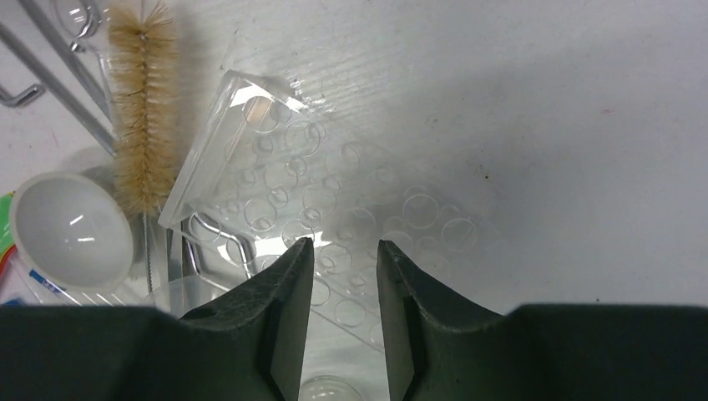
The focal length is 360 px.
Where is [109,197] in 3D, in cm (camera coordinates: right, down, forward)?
(-11.7, -0.1, 17.4)

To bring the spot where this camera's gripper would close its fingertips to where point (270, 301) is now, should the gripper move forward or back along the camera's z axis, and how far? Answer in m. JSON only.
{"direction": "back", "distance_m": 0.068}

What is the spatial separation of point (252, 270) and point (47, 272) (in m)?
0.107

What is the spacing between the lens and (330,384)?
8.40 inches

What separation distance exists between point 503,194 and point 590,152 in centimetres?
4.3

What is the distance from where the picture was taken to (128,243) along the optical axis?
0.590 ft

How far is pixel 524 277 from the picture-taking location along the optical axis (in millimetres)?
186

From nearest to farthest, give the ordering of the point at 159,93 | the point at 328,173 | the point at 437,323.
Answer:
the point at 437,323 < the point at 159,93 < the point at 328,173

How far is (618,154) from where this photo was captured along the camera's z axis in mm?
167

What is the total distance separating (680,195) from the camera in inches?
6.62

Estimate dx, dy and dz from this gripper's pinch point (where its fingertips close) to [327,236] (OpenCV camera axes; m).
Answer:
(-0.009, 0.001, 0.042)

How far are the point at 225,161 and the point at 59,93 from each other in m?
0.094

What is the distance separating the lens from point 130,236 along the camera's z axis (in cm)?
17.8

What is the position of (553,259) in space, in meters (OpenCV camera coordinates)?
(0.103, 0.030, 0.182)

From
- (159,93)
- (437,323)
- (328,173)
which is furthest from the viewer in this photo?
(328,173)

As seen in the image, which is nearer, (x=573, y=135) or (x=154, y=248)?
(x=573, y=135)

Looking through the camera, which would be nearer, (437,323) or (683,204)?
(437,323)

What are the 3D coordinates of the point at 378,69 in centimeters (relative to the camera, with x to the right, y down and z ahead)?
(1.3, -6.1, 16.8)

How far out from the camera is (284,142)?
18.1 centimetres

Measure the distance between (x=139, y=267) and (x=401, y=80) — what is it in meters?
0.171

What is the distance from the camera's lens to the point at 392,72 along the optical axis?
16.8 cm

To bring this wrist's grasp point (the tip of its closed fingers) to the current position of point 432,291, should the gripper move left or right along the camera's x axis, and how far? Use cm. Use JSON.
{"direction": "right", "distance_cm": 2.3}

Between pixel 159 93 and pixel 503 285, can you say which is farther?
pixel 503 285

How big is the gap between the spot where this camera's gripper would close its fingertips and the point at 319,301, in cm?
6.6

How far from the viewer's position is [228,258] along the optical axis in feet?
0.654

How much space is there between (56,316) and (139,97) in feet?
0.481

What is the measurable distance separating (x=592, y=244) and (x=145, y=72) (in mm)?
221
